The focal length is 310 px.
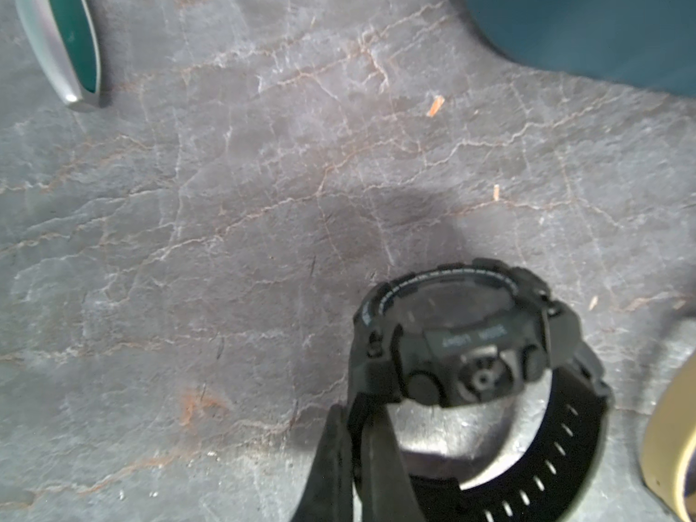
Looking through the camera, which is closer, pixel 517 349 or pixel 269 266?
pixel 517 349

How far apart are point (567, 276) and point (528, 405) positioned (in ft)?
0.161

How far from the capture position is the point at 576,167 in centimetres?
11.9

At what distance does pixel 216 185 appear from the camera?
0.120m

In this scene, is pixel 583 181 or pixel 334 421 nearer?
pixel 334 421

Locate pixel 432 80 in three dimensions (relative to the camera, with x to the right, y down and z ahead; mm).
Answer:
(33, -67, 119)

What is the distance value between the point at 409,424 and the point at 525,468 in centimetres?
4.1

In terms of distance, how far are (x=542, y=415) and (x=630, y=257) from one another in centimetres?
6.7

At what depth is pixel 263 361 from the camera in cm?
12.1

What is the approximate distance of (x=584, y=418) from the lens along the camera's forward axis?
96mm

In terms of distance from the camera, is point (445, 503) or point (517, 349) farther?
point (445, 503)

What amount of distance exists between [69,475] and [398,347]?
0.135 m

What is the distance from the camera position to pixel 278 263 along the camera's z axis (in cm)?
12.0

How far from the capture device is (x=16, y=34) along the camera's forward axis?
0.392 feet

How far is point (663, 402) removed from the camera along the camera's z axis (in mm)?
111

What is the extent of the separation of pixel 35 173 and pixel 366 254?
131mm

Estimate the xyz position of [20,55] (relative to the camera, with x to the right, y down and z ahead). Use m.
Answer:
(-0.127, -0.075, 0.120)

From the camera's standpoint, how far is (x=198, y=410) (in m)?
0.121

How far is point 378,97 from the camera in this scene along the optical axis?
11.9 cm

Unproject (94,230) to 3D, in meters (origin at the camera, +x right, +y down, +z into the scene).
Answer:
(-0.097, -0.011, 0.120)

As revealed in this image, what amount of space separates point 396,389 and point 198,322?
0.081 meters
